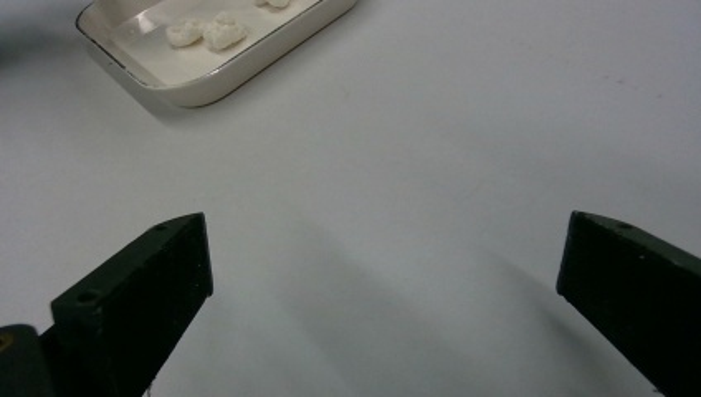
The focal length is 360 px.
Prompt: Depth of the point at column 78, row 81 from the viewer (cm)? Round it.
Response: 22

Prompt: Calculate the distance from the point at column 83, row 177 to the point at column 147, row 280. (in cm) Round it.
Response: 14

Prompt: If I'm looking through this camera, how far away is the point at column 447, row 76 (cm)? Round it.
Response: 17

